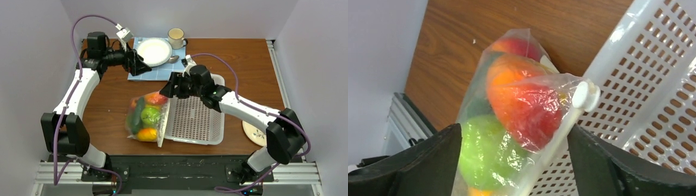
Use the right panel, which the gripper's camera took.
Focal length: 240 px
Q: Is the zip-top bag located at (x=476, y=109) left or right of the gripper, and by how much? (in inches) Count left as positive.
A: 1.6
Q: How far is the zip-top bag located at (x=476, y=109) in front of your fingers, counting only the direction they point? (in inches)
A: 2.7
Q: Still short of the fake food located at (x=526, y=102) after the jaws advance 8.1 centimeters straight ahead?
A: no
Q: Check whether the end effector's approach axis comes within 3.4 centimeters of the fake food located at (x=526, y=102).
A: yes
